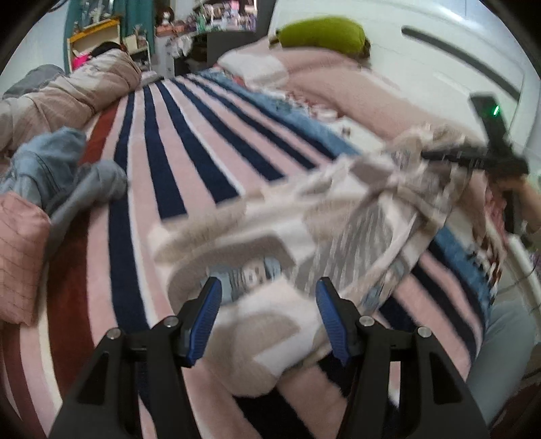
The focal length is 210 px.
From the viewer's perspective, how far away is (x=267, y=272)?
0.161 m

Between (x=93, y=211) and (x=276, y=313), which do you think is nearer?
(x=276, y=313)

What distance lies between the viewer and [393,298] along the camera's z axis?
0.168m

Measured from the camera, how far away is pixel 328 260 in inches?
6.49

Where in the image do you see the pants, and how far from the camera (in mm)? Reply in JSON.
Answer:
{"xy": [270, 232], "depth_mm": 182}

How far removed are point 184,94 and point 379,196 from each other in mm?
684

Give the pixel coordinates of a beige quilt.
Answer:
(68, 91)

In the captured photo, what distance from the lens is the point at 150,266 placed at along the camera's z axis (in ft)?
0.568

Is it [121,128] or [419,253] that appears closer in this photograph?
[419,253]

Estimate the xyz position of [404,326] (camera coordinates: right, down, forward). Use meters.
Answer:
(0.129, 0.094, 0.149)

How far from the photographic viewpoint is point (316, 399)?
4.36 inches

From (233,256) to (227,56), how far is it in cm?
113.9

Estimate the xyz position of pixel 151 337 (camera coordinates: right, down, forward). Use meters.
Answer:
(-0.044, 0.042, 0.061)

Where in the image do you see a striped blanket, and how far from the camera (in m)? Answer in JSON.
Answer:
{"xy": [176, 158], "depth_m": 0.296}

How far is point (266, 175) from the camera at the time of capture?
278 millimetres

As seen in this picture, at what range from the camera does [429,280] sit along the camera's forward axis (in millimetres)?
181

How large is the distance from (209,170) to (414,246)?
0.926ft

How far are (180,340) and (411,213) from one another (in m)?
0.234

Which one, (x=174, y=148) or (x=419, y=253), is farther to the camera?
(x=174, y=148)

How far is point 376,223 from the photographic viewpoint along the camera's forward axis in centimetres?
18.3
